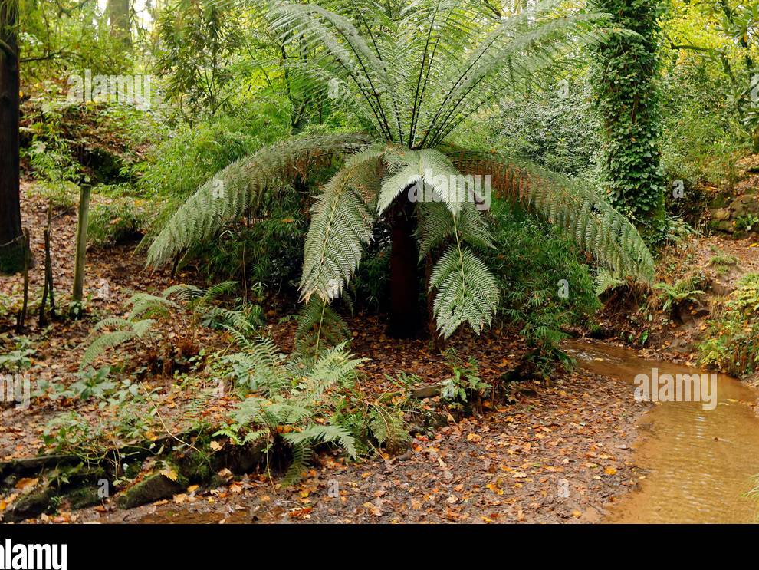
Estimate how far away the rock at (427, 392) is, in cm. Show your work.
Opposite edges: (410, 394), (440, 389)
Actual size ≈ 21.3 cm
Size in the image = √((440 − 410)² + (394 − 389)²) = 30 px
Focal length ≈ 620 px
Depth = focal length × actual size / size in the image = 620 × 21.3 / 30 = 440.2 cm
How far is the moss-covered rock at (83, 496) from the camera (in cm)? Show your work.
Opposite edges: (67, 501), (98, 495)
Actual size ≈ 14.9 cm
Size in the image = √((98 − 67)² + (501 − 495)²) = 32 px
Depth = focal length × actual size / size in the image = 620 × 14.9 / 32 = 288.7 cm
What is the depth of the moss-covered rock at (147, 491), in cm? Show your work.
Opposite edges: (117, 503), (185, 486)
Actual size ≈ 34.3 cm
Size in the image = √((185 − 117)² + (503 − 486)²) = 70 px
Depth = focal length × actual size / size in the image = 620 × 34.3 / 70 = 303.8 cm
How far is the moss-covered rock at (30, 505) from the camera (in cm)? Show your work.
Opposite edges: (2, 517), (57, 497)
Actual size ≈ 26.6 cm
Size in the image = √((57 − 2)² + (517 − 497)²) = 59 px
Depth = focal length × actual size / size in the image = 620 × 26.6 / 59 = 279.5 cm
